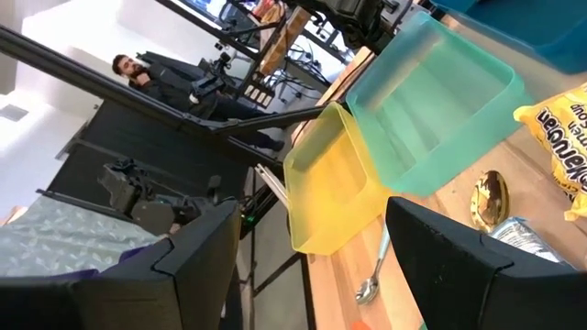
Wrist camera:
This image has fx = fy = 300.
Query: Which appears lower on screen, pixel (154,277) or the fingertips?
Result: Pixel (154,277) is lower in the image.
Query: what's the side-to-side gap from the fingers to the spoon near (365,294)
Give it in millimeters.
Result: The left/right displacement of the spoon near (365,294) relative to the tool tip is 92 mm right.
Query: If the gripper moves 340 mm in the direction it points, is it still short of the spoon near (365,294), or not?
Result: No.
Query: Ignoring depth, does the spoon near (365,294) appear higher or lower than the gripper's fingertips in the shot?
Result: The spoon near (365,294) is lower in the shot.
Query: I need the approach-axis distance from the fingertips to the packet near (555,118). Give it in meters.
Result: The along-axis distance from the fingertips to the packet near (555,118) works out to 0.167 m.
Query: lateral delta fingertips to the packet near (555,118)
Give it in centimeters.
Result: The lateral offset of the packet near (555,118) from the gripper fingertips is 22.5 cm right.
